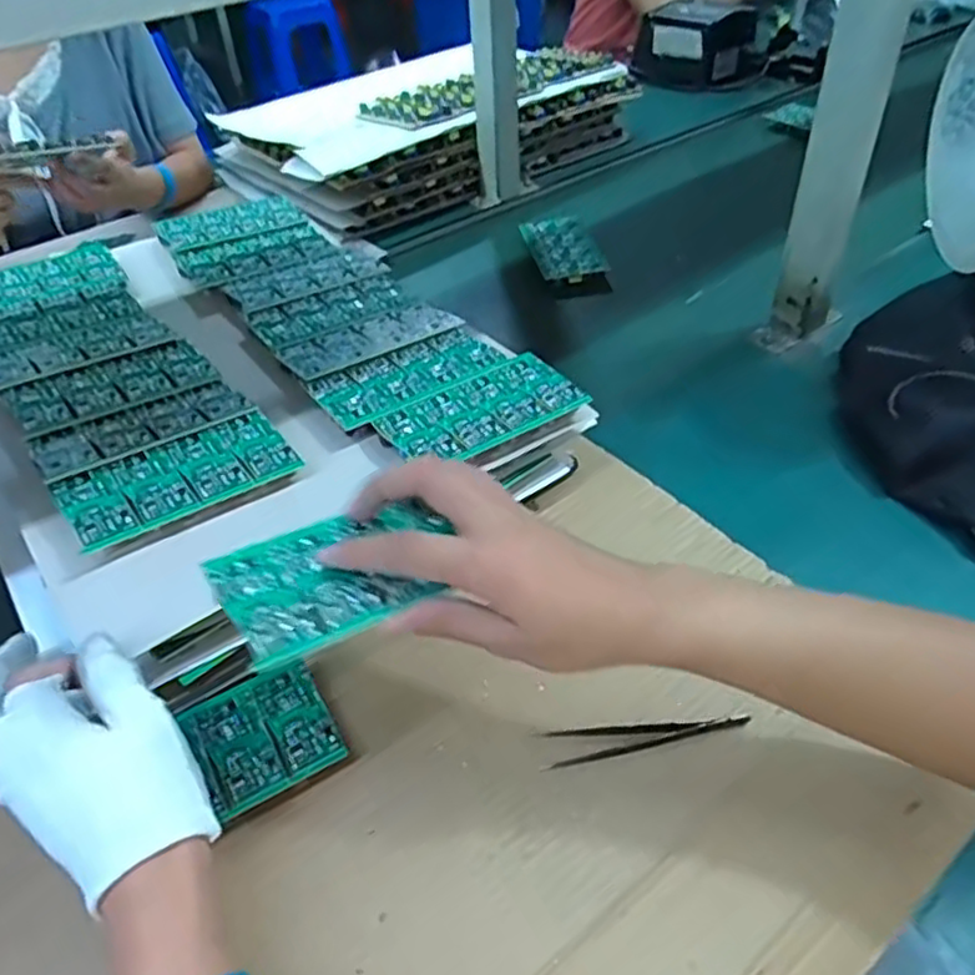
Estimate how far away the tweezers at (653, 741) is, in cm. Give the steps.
Opposite edges: (542, 737), (750, 716)
True span across the view ~ 12.2 cm
Span in pixels = sqrt((750 - 542)**2 + (737 - 716)**2) = 209 px
Focal length ~ 780 px
Depth = focal length * true span / span in pixels = 780 * 12.2 / 209 = 45.5 cm
